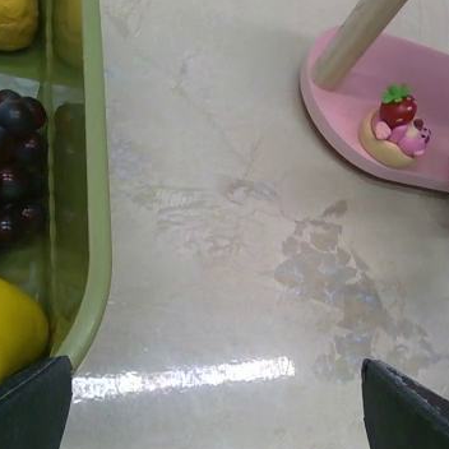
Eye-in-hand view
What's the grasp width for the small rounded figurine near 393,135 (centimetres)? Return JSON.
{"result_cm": 4.9}
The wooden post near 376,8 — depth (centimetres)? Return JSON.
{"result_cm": 38.7}
